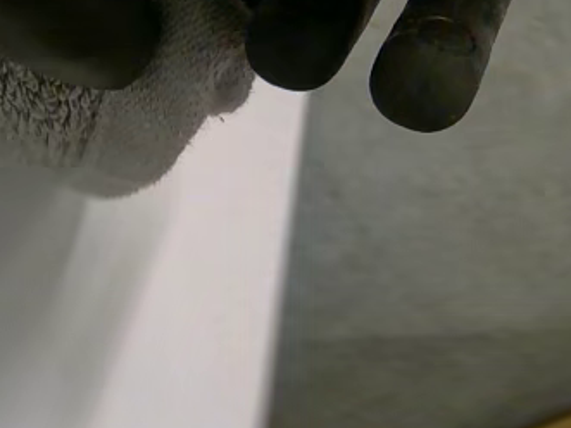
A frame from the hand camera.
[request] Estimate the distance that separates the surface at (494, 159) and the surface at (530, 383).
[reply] Around 35.1 cm.
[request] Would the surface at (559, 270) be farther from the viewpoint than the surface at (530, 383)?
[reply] No.
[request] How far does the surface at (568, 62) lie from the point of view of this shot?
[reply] Around 62.9 cm.
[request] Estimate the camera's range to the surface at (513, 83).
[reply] Around 64.9 cm.
